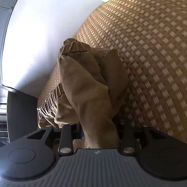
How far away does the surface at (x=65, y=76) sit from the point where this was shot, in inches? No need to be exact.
Approximately 4 inches.

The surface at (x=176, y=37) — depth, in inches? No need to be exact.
Approximately 5 inches.

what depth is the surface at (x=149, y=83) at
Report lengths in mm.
Approximately 155 millimetres.

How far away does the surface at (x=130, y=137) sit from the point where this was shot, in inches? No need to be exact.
Approximately 3 inches.

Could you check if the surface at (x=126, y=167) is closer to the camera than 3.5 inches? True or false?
True.

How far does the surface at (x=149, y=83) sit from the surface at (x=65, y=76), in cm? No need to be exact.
Approximately 13 centimetres.

